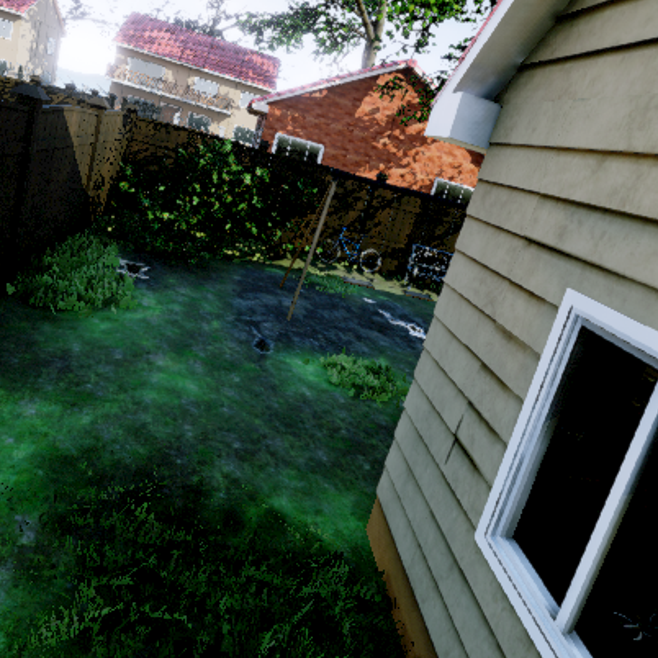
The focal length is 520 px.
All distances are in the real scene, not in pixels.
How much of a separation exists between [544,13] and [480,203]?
1.17 metres

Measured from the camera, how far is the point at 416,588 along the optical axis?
3381 millimetres

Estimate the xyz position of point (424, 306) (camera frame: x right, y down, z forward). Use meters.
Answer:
(2.19, -0.55, 11.82)

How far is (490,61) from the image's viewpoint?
3.16 m

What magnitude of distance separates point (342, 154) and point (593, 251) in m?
19.7

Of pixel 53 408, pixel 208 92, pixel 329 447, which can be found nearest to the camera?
pixel 53 408

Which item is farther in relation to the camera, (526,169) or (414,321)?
(414,321)

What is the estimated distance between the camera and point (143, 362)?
227 inches

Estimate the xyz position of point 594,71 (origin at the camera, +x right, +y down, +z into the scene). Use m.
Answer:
(1.35, -1.30, 2.46)

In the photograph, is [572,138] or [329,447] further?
[329,447]

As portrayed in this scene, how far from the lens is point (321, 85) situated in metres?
19.3

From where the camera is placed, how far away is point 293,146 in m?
20.3

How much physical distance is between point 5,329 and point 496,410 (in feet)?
17.0

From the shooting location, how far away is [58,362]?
5.33m

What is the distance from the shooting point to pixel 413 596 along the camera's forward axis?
11.4 ft

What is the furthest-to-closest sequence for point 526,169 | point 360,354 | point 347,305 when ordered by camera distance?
1. point 347,305
2. point 360,354
3. point 526,169

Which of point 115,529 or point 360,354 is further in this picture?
point 360,354

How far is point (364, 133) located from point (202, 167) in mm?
12416

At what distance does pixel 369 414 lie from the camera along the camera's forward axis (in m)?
6.25

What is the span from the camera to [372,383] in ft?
22.6

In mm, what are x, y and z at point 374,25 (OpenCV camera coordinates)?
(3657, -24557, 39578)

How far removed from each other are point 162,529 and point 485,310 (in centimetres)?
262

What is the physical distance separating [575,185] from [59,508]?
3.74 meters
